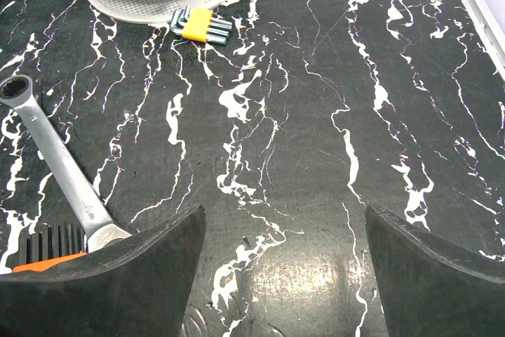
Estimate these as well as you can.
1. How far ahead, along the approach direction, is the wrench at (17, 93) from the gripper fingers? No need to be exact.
Roughly 15 centimeters ahead of the tips.
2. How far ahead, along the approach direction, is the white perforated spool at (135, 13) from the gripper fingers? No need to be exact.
Roughly 25 centimeters ahead of the tips.
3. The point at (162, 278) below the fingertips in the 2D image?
Yes.
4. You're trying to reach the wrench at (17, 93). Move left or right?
I'd say left.
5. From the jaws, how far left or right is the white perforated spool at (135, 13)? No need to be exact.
It comes to 15 centimeters left.
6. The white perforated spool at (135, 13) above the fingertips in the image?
Yes.
